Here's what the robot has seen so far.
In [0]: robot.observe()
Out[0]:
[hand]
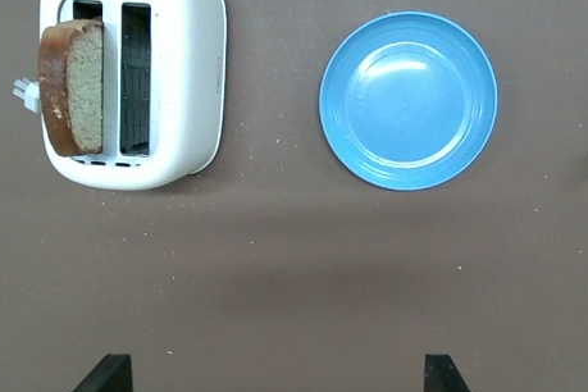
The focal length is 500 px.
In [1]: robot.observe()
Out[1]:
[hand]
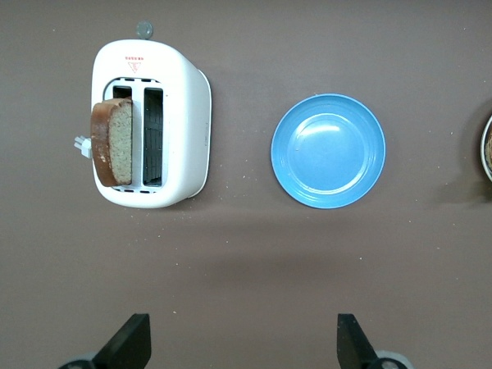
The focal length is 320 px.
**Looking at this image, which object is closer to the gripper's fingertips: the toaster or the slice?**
the slice

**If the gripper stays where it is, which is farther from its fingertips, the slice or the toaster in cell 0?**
the toaster

